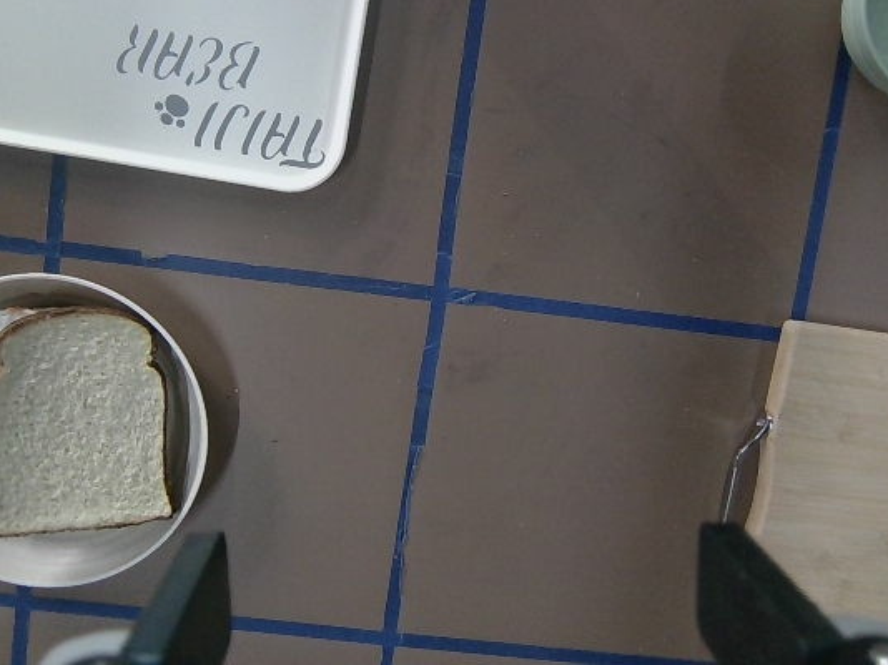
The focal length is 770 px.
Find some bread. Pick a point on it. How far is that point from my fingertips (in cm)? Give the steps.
Where the fingertips would meet: at (459, 550), depth ≈ 16.0 cm
Bread: at (74, 386), depth ≈ 45.9 cm
Forward = object depth − fingertip depth = 45.9 − 16.0 = 29.9 cm
Right of the fingertips ≈ -21.0 cm
Down from the fingertips ≈ 1.5 cm
Distance = √(forward² + right² + down²) = √(29.9² + (-21.0)² + 1.5²) = 36.6 cm
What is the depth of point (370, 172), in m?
0.48
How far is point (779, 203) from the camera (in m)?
0.50
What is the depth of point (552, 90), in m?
0.48
